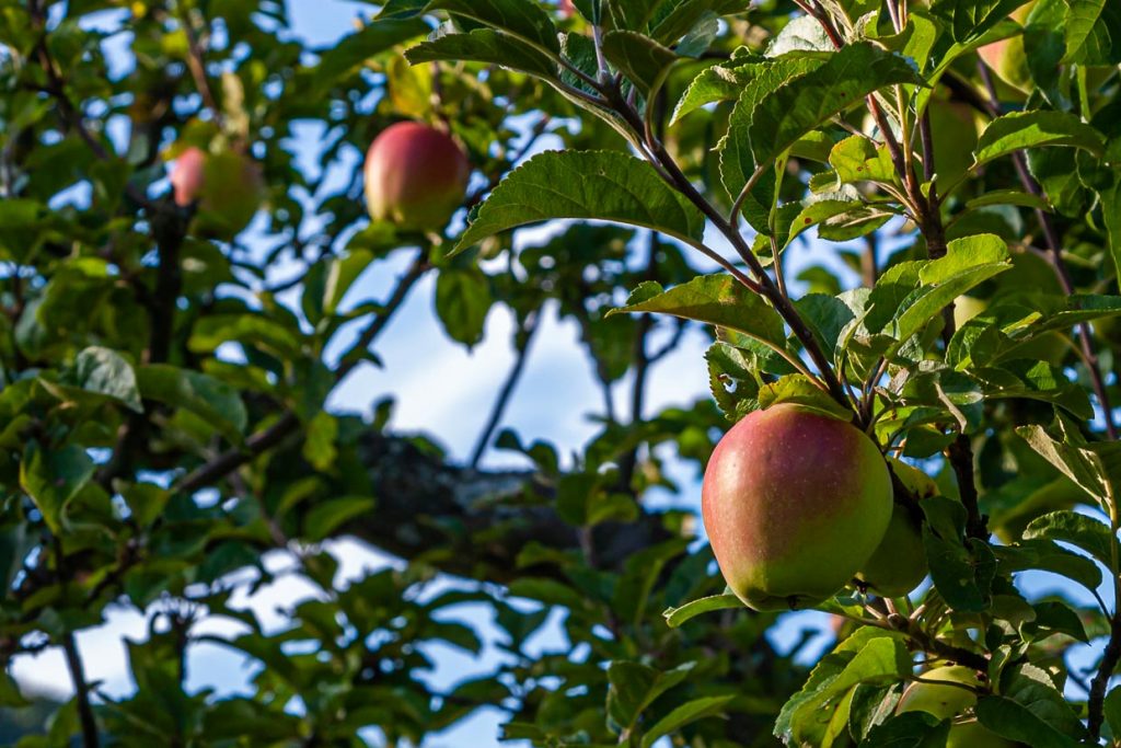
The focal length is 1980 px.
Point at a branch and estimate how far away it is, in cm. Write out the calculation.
Position in the image: (476, 515)
Opposite edges: (378, 495), (669, 538)
Span in pixels = sqrt((669 - 378)**2 + (538 - 495)**2) = 294 px
Actual span ~ 23.2 cm
Distance from the camera = focal length * actual span / span in pixels = 1980 * 23.2 / 294 = 156.2 cm
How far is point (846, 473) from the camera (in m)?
0.759
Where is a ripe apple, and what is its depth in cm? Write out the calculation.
Position in the image: (793, 505)
Opposite edges: (765, 608), (818, 415)
Span in pixels = sqrt((818 - 765)**2 + (608 - 415)**2) = 200 px
Actual span ~ 7.7 cm
Distance from the camera = focal length * actual span / span in pixels = 1980 * 7.7 / 200 = 76.2 cm
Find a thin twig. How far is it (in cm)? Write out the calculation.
Position in the image: (288, 417)
Opposite edges: (183, 492), (427, 267)
Span in pixels = sqrt((427 - 183)**2 + (492 - 267)**2) = 332 px
Actual span ~ 22.2 cm
Distance from the camera = focal length * actual span / span in pixels = 1980 * 22.2 / 332 = 132.4 cm
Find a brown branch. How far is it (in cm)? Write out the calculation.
Position in the image: (739, 248)
Opposite edges: (613, 91), (848, 407)
Span in pixels = sqrt((848 - 613)**2 + (407 - 91)**2) = 394 px
Actual span ~ 15.2 cm
Distance from the camera = focal length * actual span / span in pixels = 1980 * 15.2 / 394 = 76.4 cm
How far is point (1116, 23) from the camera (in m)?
0.867
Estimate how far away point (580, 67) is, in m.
0.785
